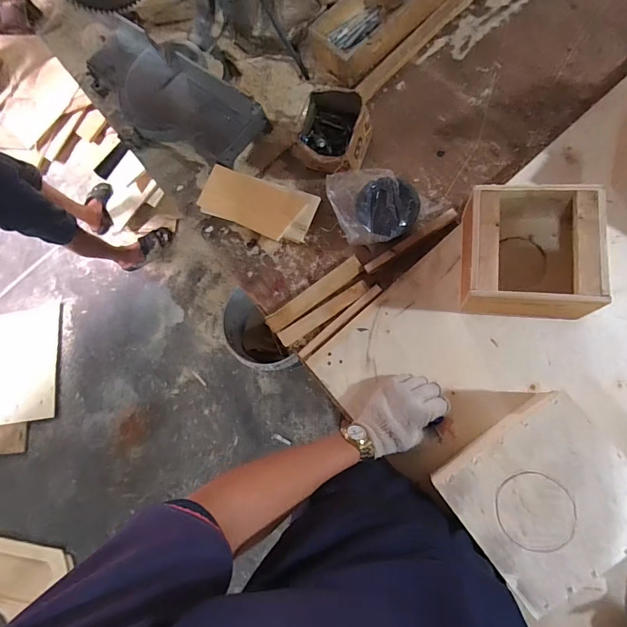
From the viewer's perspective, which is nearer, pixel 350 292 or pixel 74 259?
pixel 350 292

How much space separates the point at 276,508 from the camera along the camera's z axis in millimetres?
437

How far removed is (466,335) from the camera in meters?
0.611

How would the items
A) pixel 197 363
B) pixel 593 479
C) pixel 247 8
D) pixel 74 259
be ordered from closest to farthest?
pixel 593 479
pixel 247 8
pixel 197 363
pixel 74 259

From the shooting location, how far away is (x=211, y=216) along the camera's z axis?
0.779m

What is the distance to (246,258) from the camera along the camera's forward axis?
0.757 meters

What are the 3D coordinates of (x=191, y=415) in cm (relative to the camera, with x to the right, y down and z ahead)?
(-46.5, 38.9, 148.0)

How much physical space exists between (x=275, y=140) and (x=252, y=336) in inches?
27.91

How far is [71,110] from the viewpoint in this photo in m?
1.674

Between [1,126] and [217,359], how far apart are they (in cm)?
147.6

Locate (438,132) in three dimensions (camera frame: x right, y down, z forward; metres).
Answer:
(0.235, -0.340, 0.728)

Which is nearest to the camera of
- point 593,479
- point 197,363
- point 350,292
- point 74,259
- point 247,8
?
point 593,479

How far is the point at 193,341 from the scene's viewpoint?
5.068 feet

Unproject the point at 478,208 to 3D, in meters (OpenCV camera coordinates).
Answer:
(0.236, -0.151, 0.553)

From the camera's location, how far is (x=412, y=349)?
2.044 ft

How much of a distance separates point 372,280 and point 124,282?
4.316ft

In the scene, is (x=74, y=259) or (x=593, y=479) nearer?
(x=593, y=479)

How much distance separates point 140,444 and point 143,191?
101.0 cm

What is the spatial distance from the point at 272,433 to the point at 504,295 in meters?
1.087

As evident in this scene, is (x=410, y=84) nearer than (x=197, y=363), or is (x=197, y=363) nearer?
(x=410, y=84)

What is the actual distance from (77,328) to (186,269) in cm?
52.0

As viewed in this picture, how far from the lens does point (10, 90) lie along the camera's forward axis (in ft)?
5.875

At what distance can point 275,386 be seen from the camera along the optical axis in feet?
4.717
